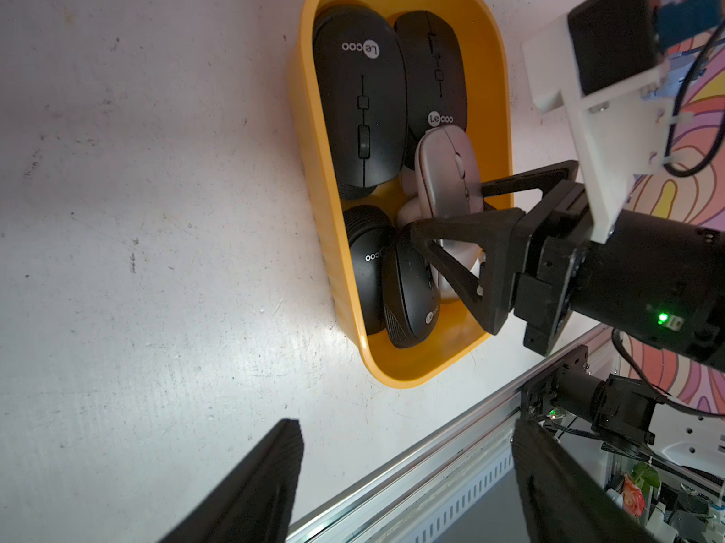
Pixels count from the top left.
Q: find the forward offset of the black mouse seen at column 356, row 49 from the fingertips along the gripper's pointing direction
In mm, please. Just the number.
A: 139
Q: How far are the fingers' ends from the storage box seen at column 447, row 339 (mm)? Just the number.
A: 169
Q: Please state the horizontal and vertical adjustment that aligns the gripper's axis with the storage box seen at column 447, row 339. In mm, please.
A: right by 37; down by 83
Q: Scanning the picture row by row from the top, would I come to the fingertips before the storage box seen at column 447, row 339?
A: no
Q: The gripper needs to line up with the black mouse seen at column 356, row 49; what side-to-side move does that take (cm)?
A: left by 2.6
